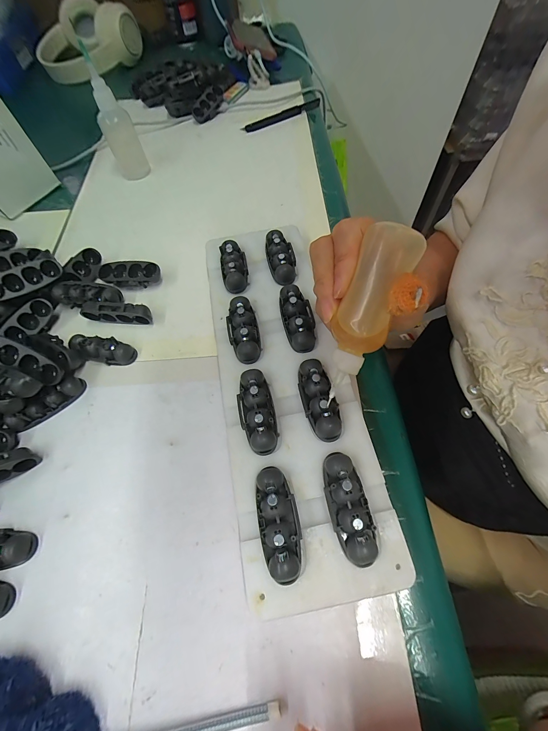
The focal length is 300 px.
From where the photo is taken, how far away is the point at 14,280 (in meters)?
0.270

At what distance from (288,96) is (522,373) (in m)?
0.539

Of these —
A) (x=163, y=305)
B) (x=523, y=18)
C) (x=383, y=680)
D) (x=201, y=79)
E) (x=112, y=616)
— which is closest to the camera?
(x=383, y=680)

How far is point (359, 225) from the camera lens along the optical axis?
0.577 ft

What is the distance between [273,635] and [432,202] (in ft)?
4.270

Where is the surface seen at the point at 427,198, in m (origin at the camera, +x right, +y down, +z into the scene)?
(0.553, -0.602, 1.062)

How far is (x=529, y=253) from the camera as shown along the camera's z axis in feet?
0.680

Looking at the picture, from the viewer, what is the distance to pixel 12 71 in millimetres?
561

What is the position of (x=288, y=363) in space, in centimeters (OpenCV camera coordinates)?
(1.2, -0.2, 23.9)

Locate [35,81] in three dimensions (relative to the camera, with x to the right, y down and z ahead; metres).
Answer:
(-0.461, -0.549, 0.572)

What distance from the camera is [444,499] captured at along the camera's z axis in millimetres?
315

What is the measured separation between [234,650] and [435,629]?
0.119m

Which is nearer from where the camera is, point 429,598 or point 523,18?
point 429,598

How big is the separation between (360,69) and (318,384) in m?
0.954

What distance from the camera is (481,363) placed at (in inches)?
8.97

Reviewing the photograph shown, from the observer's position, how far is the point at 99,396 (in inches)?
10.13

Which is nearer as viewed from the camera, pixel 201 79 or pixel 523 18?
pixel 201 79

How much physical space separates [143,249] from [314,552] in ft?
1.156

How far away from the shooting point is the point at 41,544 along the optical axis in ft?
0.682

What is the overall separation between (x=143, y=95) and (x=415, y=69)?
68.7 centimetres

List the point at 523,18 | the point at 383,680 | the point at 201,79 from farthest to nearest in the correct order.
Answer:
1. the point at 523,18
2. the point at 201,79
3. the point at 383,680

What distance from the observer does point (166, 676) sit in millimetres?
171

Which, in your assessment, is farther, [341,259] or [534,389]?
[534,389]
